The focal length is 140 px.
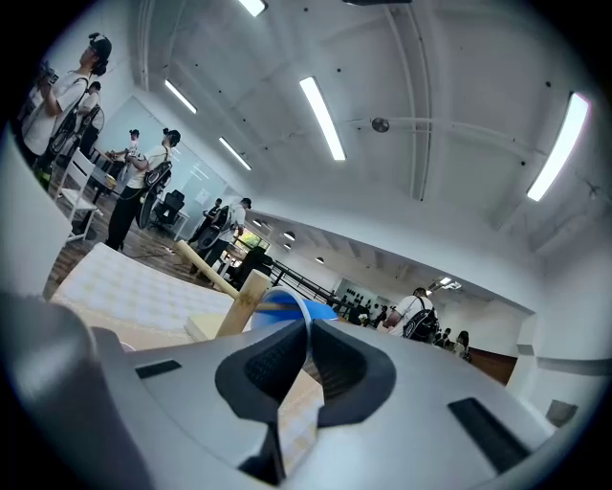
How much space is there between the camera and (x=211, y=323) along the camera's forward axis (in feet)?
1.356

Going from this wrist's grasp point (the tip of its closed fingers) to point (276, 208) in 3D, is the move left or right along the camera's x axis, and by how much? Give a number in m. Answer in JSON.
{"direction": "left", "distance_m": 0.996}

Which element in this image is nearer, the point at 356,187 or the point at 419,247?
the point at 419,247

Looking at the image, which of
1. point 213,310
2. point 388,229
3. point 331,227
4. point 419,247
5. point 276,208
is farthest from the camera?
point 276,208

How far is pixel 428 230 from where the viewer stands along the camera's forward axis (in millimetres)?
2359

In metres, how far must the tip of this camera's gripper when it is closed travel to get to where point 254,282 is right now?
0.064

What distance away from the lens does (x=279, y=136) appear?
11.433 feet

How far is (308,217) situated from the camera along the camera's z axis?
387.9 cm

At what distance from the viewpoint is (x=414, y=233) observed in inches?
97.93

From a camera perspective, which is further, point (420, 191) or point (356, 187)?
point (356, 187)

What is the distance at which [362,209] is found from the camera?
3.223m

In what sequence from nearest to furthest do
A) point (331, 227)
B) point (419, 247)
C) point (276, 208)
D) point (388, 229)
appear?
1. point (419, 247)
2. point (388, 229)
3. point (331, 227)
4. point (276, 208)

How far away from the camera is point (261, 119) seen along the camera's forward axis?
3140 millimetres

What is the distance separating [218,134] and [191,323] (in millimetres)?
6258

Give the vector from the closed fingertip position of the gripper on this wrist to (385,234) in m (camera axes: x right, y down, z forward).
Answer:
(1.637, -0.315, 2.665)

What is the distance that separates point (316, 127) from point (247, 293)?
150.58 inches

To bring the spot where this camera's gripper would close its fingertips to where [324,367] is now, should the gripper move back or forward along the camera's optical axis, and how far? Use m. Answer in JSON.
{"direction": "back", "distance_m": 0.025}

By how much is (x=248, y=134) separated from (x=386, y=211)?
15.802 ft

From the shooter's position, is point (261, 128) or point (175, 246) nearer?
point (175, 246)

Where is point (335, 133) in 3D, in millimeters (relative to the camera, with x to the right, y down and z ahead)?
(430, -1748, 1858)

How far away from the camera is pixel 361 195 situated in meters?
3.343

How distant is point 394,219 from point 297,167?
331.7 centimetres

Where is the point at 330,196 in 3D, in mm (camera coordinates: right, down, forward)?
(635, -1386, 3784)

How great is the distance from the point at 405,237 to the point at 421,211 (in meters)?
0.710

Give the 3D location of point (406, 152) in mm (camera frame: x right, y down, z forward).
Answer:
(1917, -1825, 2156)

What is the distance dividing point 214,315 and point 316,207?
373.2 cm

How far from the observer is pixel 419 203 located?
2.611 metres
